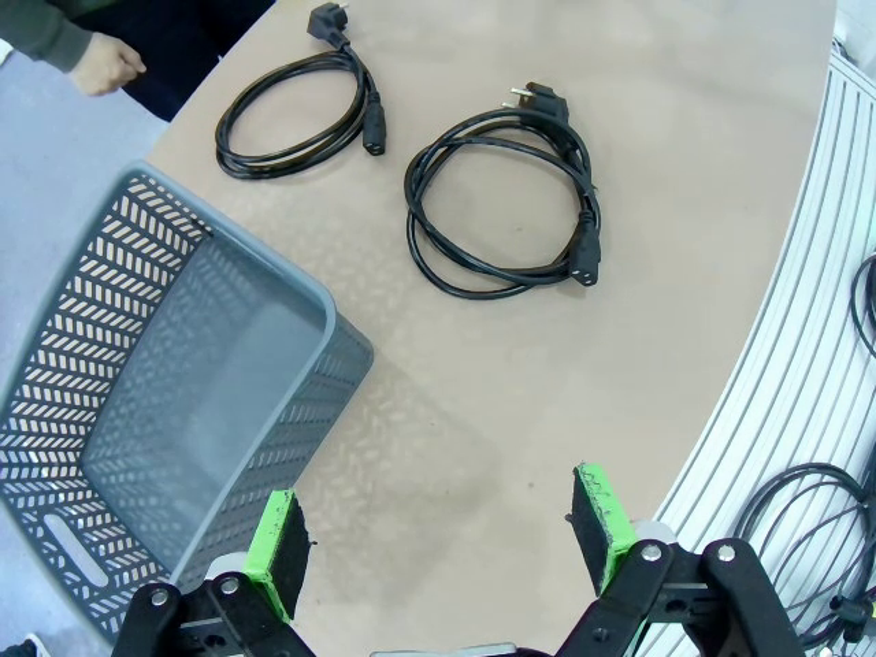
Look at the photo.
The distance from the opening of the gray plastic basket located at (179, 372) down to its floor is 12.2 centimeters.
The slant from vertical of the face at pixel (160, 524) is 88°.
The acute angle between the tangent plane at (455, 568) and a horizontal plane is 0°.
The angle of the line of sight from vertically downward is 12°.
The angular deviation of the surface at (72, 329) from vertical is 2°.
